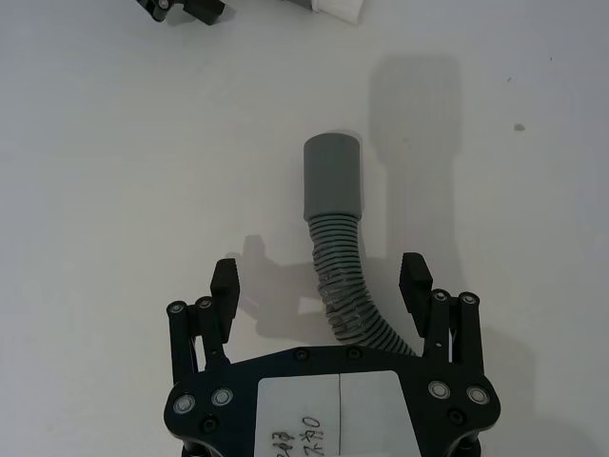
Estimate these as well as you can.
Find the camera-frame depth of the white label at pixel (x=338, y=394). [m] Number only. 0.105
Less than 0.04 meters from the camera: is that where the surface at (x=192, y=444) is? Nope
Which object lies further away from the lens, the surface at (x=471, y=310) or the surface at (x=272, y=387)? surface at (x=471, y=310)
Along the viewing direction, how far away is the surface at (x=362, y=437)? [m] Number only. 0.094
